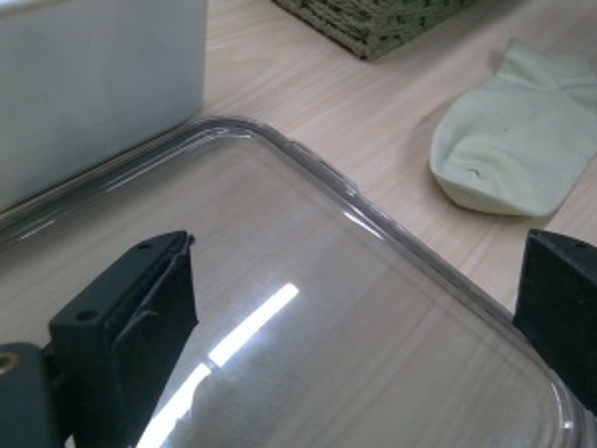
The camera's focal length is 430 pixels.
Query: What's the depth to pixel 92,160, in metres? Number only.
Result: 0.176
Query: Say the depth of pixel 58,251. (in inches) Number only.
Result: 6.2
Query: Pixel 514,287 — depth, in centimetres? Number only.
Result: 17.9
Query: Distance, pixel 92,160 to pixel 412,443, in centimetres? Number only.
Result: 15.8
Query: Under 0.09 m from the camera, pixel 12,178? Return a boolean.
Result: False
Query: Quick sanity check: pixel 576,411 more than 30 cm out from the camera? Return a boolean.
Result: False
